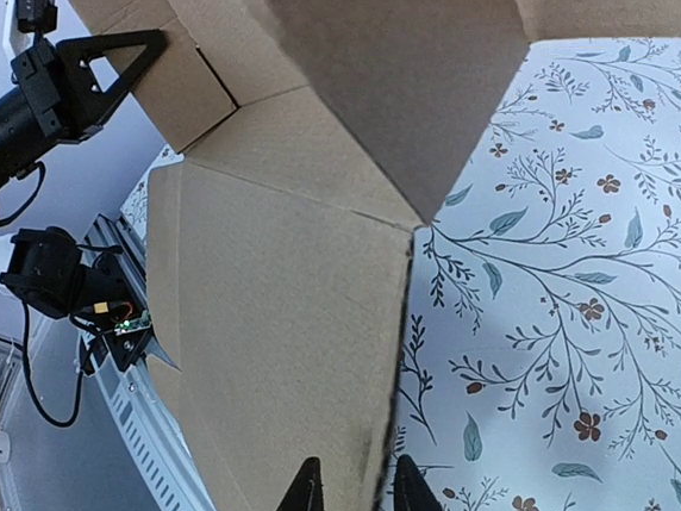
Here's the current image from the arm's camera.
Question: the surface at [83, 154] further from lens than the surface at [31, 33]
(yes/no)
Answer: Yes.

Question: Depth to the surface at [549, 153], please.
Answer: 28.0 cm.

Question: i need the depth for the surface at [206, 269]
Answer: 22.8 cm.

Question: Of the two, the surface at [123, 510] and the surface at [187, 14], which one is farther back?
Answer: The surface at [123, 510].

Question: How much is the distance from the surface at [187, 14] to the surface at [83, 154]?
Answer: 39.4 cm.

Question: Please report the distance between the lens and the surface at [57, 156].
Answer: 48.9 cm.

Question: Measure how far the surface at [206, 269] and the surface at [57, 156] are from each other.
Answer: 45.6 cm.

Question: How far is it from the surface at [549, 153] over to the surface at [31, 33]?
Answer: 40.1 cm.

